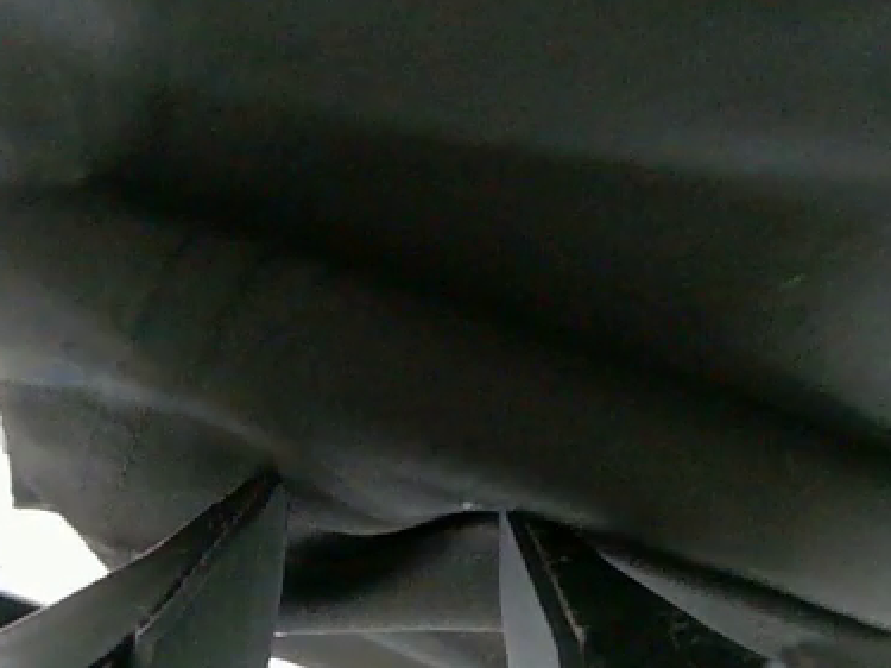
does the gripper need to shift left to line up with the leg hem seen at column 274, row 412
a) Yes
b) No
a)

